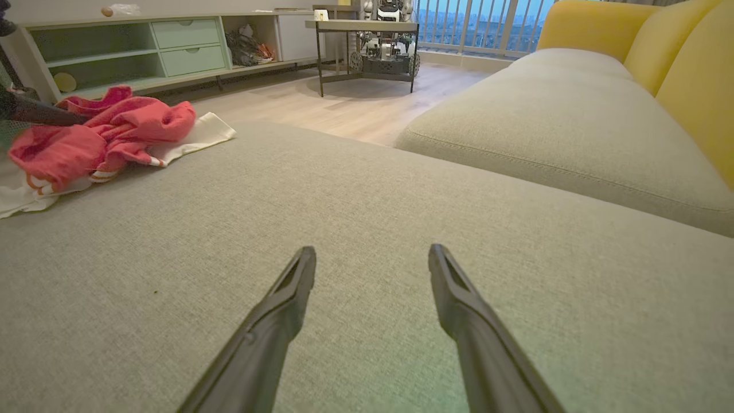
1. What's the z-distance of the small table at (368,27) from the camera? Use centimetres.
Roughly 179.6 centimetres from the viewpoint.
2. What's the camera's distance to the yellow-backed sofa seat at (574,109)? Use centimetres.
Somewhere near 58.0 centimetres.
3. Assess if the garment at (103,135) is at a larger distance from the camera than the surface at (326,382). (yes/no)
yes
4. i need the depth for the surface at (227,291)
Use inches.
Around 6.7 inches.
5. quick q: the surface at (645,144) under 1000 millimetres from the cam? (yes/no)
yes
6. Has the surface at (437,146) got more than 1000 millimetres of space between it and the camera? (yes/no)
no
